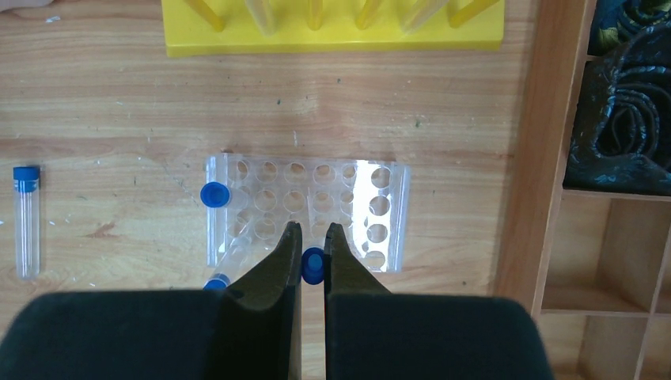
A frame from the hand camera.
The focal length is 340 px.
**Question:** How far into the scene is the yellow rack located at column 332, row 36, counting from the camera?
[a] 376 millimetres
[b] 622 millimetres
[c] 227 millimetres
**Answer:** c

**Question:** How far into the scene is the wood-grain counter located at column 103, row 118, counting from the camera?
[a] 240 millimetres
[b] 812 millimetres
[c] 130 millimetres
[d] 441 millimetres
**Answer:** a

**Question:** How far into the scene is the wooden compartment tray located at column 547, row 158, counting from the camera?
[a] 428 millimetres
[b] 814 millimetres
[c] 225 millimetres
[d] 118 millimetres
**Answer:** c

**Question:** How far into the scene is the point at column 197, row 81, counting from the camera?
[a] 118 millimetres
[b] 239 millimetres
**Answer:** b

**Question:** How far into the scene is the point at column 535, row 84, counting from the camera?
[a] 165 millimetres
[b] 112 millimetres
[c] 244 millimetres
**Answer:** c

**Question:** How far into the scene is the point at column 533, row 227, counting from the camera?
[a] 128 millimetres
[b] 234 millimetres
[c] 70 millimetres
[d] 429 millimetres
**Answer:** b

